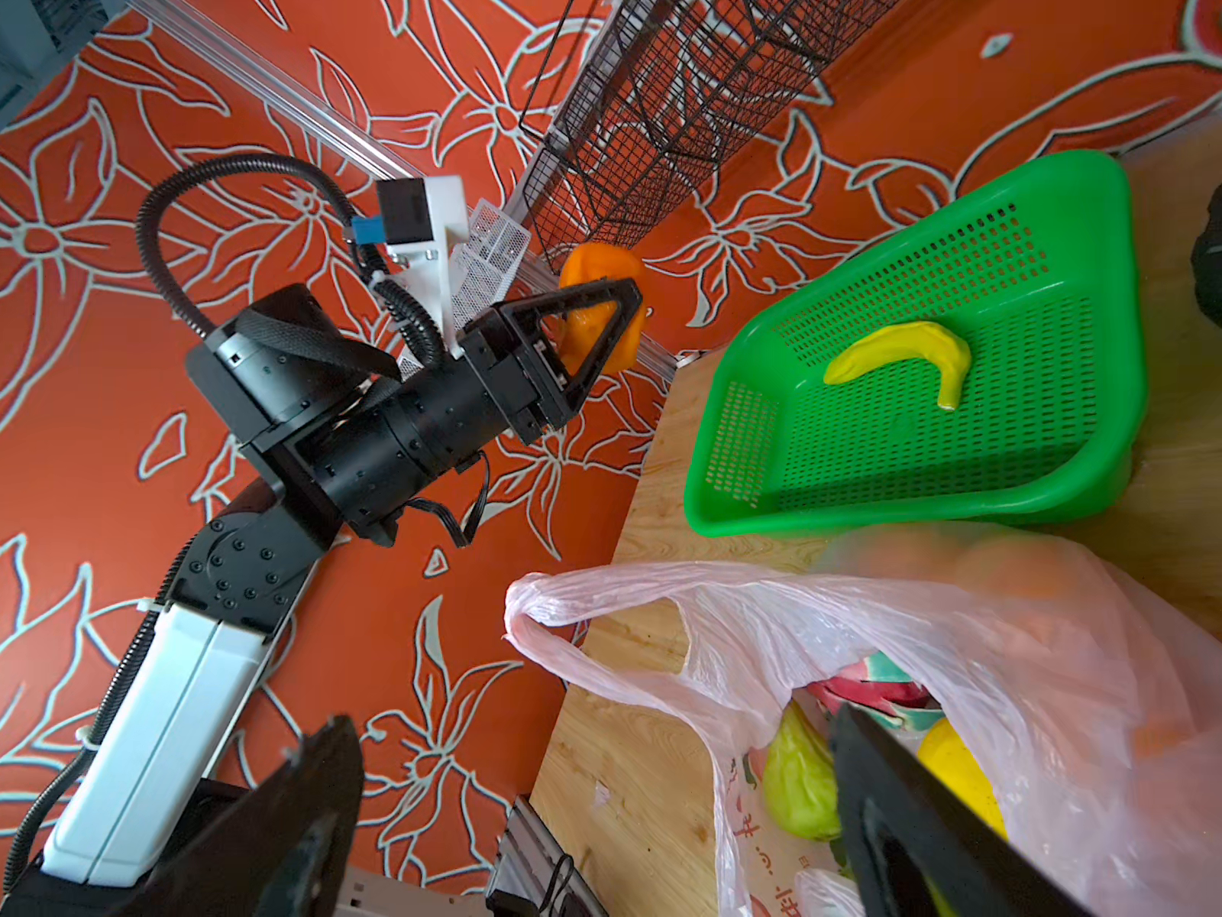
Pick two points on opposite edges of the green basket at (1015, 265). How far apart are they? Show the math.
Real size ≈ 38.0 cm
Edges: (727, 352), (1140, 333)
Size in the image = √((1140 − 727)² + (352 − 333)²) = 413 px
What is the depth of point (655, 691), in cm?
31.0
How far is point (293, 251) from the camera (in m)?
0.742
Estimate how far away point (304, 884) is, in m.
0.079
